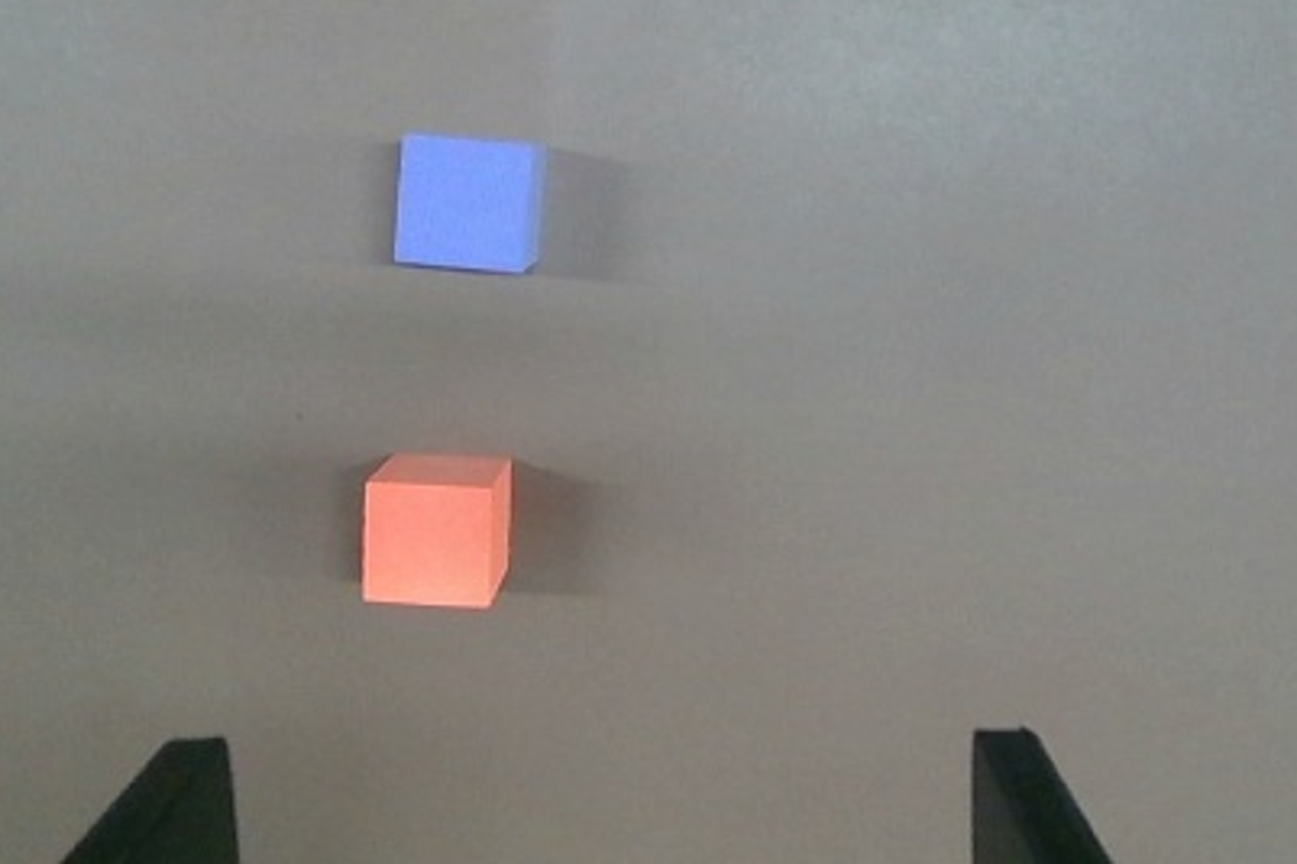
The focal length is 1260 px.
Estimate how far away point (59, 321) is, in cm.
65.6
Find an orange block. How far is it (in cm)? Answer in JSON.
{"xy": [438, 512], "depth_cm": 60.0}
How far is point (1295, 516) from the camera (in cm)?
65.1
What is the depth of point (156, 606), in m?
0.67
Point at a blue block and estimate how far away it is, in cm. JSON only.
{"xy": [467, 189], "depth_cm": 57.6}
